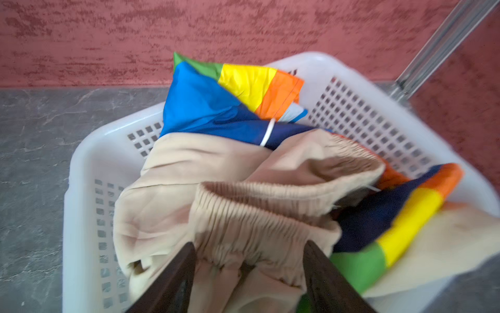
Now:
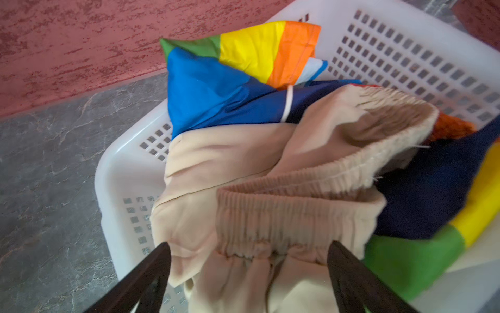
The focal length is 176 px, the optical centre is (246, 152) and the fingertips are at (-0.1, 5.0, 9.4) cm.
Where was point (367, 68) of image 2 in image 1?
[338, 122]
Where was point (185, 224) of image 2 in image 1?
[149, 211]
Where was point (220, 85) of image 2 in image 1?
[214, 101]
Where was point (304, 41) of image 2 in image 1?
[289, 88]
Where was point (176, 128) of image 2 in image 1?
[166, 128]
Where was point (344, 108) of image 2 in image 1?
[315, 146]
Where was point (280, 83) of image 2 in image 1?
[265, 116]
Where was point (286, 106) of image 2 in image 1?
[266, 134]
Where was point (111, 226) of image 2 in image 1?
[74, 199]
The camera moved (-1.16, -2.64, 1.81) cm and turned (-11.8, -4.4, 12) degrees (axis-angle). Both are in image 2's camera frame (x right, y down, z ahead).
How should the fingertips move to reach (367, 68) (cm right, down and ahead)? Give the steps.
Same point in image 1: (338, 122)
Lens distortion: small
Without the rotation = (338, 122) rotated by (11.8, 4.4, -12) degrees = (350, 58)
Shift in x = 350 - 367 = -17 px
Pixels from centre = 350 - 246 = 104 px
Depth = (focal length · move right - pixels from centre · move ahead) / shift = (176 · (-1.16) - 104 · 1.81) / (-17) = (-204.16 - 188.24) / (-17) = -392.4 / (-17) = 23.1 cm
Right of the camera ≈ 16.0 cm
Down from the camera ≈ -10.4 cm
Offset = (right, down, depth) - fingertips = (16.0, -10.4, 23.1) - (-0.1, 5.0, 9.4) = (16.1, -15.4, 13.7) cm
Between the fingers? no
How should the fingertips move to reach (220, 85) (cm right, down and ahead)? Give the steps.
Same point in image 1: (214, 101)
Lens distortion: small
Without the rotation = (214, 101) rotated by (11.8, 4.4, -12) degrees = (211, 67)
Shift in y = 67 - 85 = -18 px
Pixels from centre = 67 - 152 = -85 px
Depth = (focal length · move down - pixels from centre · move ahead) / shift = (176 · (-2.64) - (-85) · 1.81) / (-18) = (-464.64 - (-153.85)) / (-18) = -310.79 / (-18) = 17.3 cm
Right of the camera ≈ -2.6 cm
Down from the camera ≈ -6.2 cm
Offset = (right, down, depth) - fingertips = (-2.6, -6.2, 17.3) - (-0.1, 5.0, 9.4) = (-2.5, -11.2, 7.9) cm
Between the fingers? no
